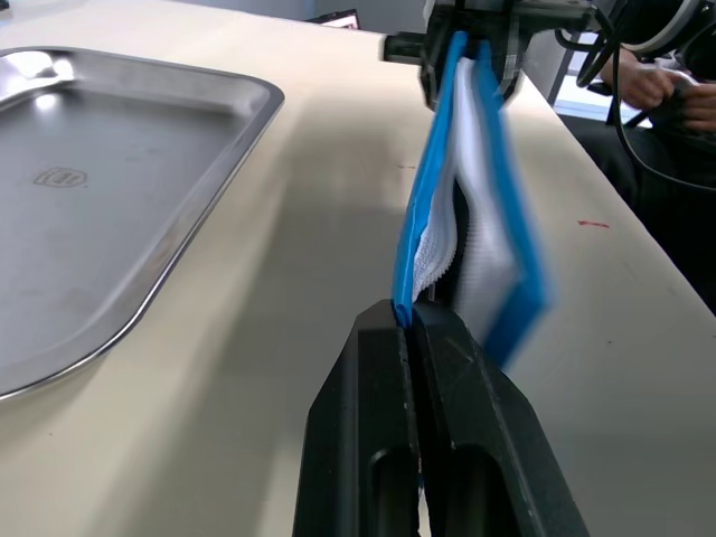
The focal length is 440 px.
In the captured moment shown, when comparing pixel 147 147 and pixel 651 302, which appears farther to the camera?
pixel 147 147

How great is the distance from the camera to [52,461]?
0.420 ft

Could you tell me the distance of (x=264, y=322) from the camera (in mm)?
178

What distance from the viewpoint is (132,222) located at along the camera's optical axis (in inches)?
8.59

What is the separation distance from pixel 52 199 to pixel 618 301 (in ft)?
0.962

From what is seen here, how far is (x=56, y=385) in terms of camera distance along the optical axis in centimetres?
14.6

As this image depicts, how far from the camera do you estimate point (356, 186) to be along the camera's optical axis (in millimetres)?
276

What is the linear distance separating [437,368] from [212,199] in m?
0.171

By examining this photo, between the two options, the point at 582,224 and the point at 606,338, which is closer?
the point at 606,338

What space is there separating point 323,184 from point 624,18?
0.784 feet

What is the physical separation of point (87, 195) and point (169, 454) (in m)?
0.162

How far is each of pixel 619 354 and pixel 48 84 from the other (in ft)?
1.348

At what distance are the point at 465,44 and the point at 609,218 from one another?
15.2cm

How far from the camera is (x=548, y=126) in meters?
0.408

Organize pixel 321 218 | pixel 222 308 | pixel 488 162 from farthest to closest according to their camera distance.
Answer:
pixel 321 218, pixel 222 308, pixel 488 162

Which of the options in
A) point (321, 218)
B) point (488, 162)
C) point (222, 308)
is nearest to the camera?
point (488, 162)

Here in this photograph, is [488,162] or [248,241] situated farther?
[248,241]

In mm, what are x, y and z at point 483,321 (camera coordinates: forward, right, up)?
(98, 28, -12)

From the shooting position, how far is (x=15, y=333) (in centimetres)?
15.8

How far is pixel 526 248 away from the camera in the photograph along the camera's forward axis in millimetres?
92

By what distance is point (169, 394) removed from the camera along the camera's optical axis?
0.148m

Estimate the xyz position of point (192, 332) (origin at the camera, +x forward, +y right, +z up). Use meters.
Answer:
(0.170, -0.065, -0.025)

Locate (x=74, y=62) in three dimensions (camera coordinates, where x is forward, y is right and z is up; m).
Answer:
(0.329, -0.220, 0.159)
